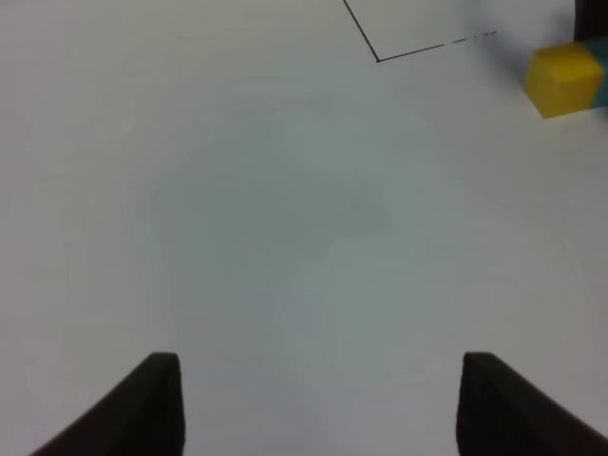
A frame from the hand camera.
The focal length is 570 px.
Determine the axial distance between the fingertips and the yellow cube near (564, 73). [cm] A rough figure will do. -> 37 centimeters.
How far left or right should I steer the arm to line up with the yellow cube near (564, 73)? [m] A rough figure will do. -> 0.20 meters right.
